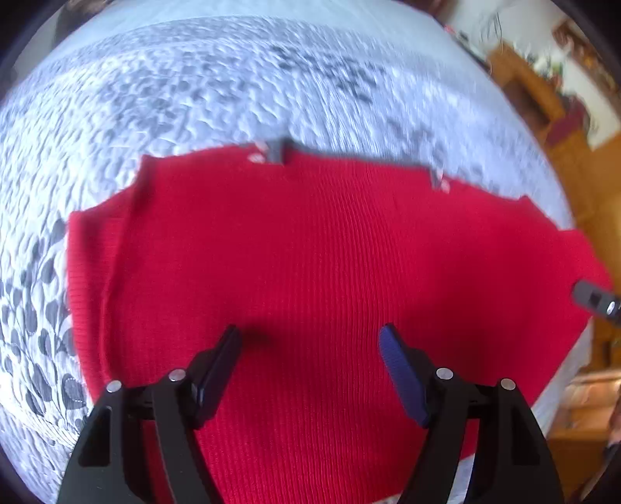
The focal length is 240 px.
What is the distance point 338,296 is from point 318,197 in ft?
0.241

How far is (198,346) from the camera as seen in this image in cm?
11.6

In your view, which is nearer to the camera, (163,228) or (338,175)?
(163,228)

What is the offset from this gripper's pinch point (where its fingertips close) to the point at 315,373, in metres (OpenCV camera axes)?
(0.003, 0.029, -0.002)

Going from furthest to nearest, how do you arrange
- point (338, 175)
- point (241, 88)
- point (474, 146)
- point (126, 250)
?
point (474, 146) → point (241, 88) → point (338, 175) → point (126, 250)

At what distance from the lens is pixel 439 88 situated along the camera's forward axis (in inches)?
12.19

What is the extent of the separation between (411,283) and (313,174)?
0.366ft

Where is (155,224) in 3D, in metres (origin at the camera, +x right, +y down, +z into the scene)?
(-0.101, -0.025, 0.130)

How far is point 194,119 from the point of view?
0.175 meters

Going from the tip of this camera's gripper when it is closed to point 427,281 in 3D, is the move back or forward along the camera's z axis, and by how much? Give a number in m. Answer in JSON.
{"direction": "forward", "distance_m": 0.036}

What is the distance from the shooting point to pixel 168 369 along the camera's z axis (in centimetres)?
10.6

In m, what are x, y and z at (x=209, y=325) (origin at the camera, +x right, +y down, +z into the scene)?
(-0.056, 0.035, 0.122)

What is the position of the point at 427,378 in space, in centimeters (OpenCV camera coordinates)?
(4.3, 4.2, 7.2)

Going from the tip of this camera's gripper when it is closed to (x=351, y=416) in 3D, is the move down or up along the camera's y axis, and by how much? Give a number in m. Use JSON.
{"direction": "down", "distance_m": 0.059}

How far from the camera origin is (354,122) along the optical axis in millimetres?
223

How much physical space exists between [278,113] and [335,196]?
0.380ft

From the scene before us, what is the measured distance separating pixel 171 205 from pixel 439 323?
0.675 feet

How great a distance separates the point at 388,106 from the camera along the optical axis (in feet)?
0.822

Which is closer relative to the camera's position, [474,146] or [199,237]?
[199,237]

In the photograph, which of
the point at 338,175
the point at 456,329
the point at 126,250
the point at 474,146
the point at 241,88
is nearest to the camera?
the point at 126,250

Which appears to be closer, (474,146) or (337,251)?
(337,251)

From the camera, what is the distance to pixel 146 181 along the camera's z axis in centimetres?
13.2

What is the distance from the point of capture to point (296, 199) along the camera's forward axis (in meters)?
0.164

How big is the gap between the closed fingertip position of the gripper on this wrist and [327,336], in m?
0.016

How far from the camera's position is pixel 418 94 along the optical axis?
11.11 inches

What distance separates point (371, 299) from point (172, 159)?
0.177 meters

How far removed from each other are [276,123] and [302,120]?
0.027 m
